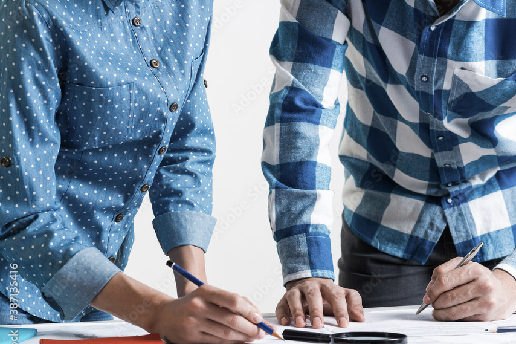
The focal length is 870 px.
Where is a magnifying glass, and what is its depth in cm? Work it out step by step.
Position in the image: (351, 340)
Endpoints: (283, 336), (406, 343)
Size in pixels = sqrt((406 - 283)**2 + (343 - 336)**2) = 123 px
Real size ~ 15.8 cm
Distance = focal length * real size / size in pixels = 870 * 15.8 / 123 = 111.8 cm
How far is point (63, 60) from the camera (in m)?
1.28
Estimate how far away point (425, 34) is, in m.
1.47
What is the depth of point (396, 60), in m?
1.52
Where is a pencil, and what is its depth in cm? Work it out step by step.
Position in the image: (200, 283)
Endpoints: (167, 262), (284, 339)
Size in pixels = sqrt((284 - 167)**2 + (339 - 262)**2) = 140 px
Real size ~ 19.1 cm
Distance = focal length * real size / size in pixels = 870 * 19.1 / 140 = 118.7 cm
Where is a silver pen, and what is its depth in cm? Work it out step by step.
Position in the image: (460, 263)
Endpoints: (416, 314), (481, 242)
Size in pixels = sqrt((481 - 416)**2 + (314 - 242)**2) = 97 px
Real size ~ 15.2 cm
Distance = focal length * real size / size in pixels = 870 * 15.2 / 97 = 136.3 cm
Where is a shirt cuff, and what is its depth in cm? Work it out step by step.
Position in the image: (78, 282)
Endpoints: (52, 307), (104, 256)
Size in pixels = sqrt((104 - 52)**2 + (307 - 256)**2) = 73 px
Real size ~ 10.2 cm
Distance = focal length * real size / size in pixels = 870 * 10.2 / 73 = 121.6 cm
